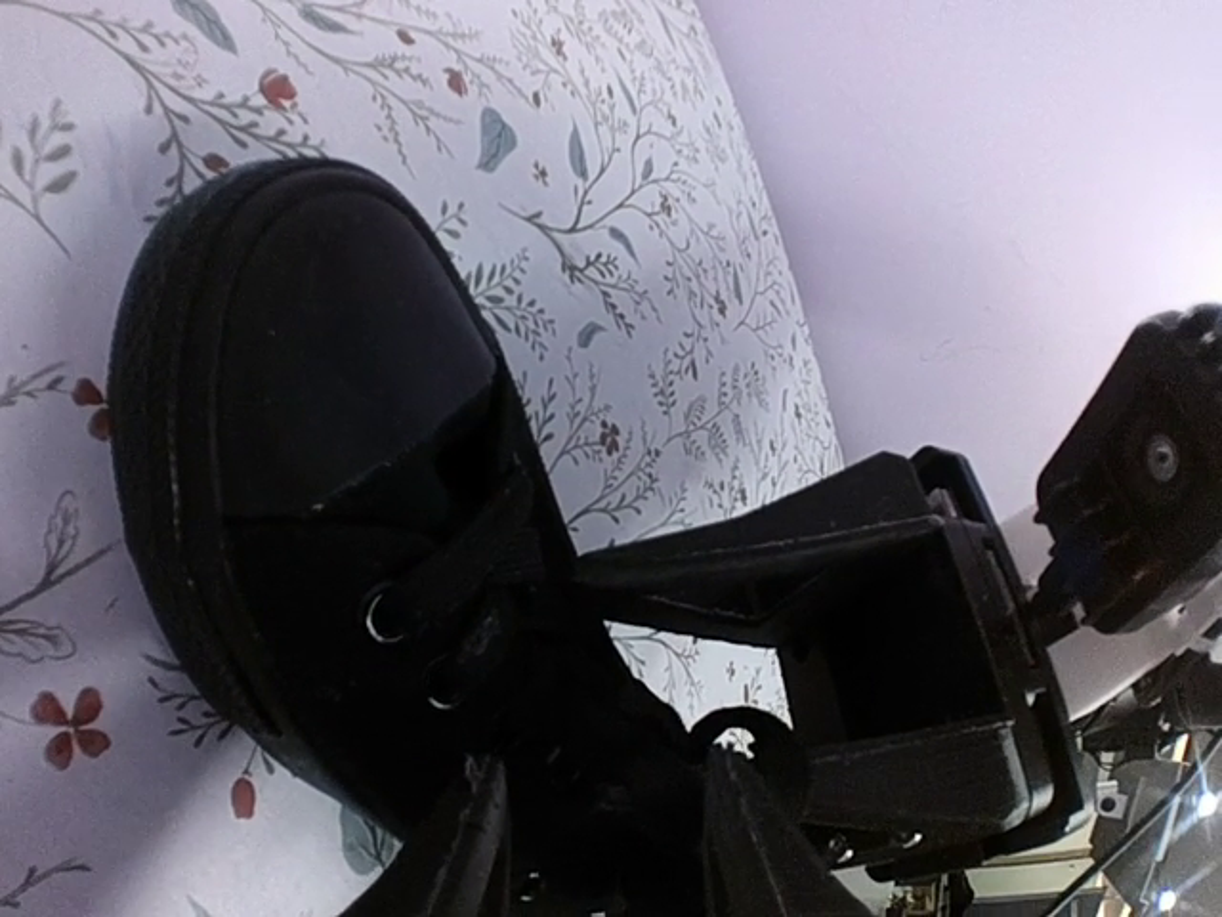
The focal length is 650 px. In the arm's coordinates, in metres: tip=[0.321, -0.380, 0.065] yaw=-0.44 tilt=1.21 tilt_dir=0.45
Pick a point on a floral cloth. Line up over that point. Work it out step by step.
Floral cloth: pixel (566, 142)
Where the gripper would land: (531, 772)
Offset right in the picture ≈ 0.059 m
Offset up in the picture ≈ 0.223 m
Picture right, in the arm's axes = (cos(yaw), sin(yaw)) = (cos(-0.44), sin(-0.44)) = (0.905, -0.426)
Picture up, in the arm's axes = (-sin(yaw), cos(yaw)) = (0.426, 0.905)
Move = offset right × picture right + offset up × picture up = 0.059 × (0.905, -0.426) + 0.223 × (0.426, 0.905) = (0.148, 0.177) m
Goal = tip + move = (0.321, -0.380) + (0.148, 0.177) = (0.469, -0.203) m
Length of the move = √(0.148² + 0.177²) = 0.231 m
Already lined up (within 0.02 m)? 0.231 ≥ 0.02, so no
